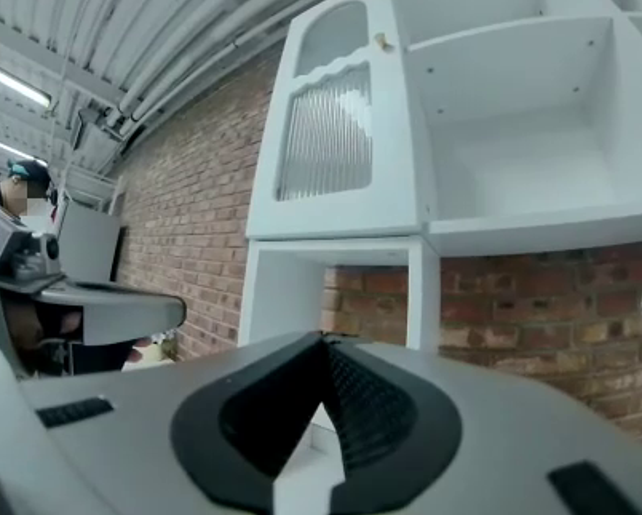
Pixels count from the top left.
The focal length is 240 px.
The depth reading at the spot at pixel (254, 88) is 1087 mm.
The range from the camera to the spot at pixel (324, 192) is 354 mm.
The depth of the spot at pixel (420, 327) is 265 mm.
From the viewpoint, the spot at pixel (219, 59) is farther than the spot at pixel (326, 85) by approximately 787 mm.
